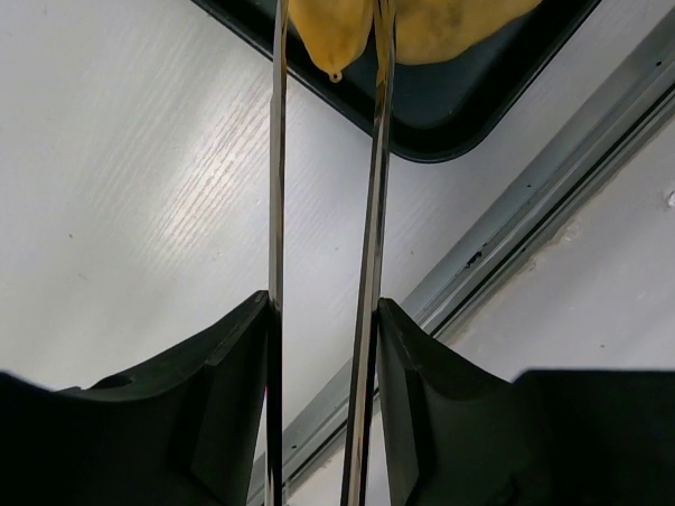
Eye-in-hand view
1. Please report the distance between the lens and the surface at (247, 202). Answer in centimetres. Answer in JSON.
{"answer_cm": 27.3}
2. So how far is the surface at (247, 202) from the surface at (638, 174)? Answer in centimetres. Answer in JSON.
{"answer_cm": 23.8}
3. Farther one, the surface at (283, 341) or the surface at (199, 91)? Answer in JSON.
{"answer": "surface at (283, 341)"}
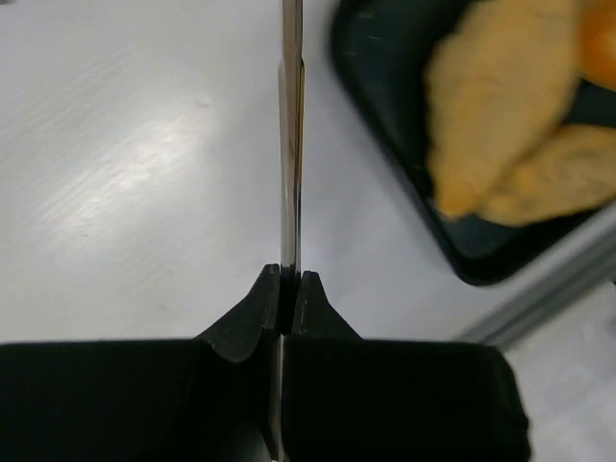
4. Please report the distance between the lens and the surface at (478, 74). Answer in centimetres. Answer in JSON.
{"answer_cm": 21.6}
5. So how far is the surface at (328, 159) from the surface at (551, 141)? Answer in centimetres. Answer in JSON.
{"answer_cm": 15.1}
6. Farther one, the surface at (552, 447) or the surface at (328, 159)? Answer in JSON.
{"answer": "surface at (552, 447)"}
